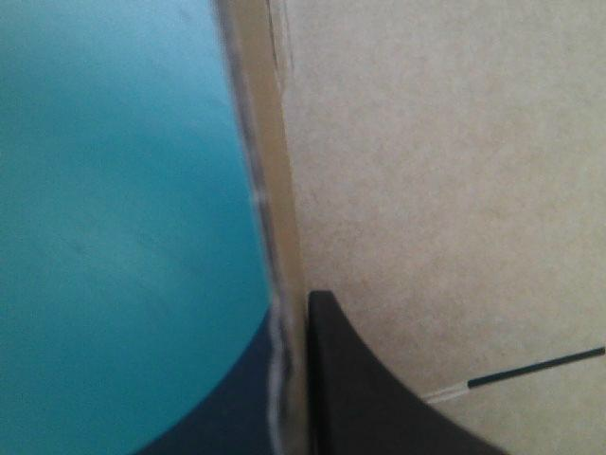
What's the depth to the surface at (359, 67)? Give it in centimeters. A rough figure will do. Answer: About 21 centimeters
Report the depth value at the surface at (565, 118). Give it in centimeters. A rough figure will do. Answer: About 20 centimeters
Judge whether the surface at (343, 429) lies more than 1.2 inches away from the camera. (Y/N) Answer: Y
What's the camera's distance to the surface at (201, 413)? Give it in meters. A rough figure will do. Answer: About 0.07 meters
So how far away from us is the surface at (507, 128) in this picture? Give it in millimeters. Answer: About 204 millimeters
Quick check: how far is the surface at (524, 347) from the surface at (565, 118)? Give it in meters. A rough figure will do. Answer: About 0.10 meters
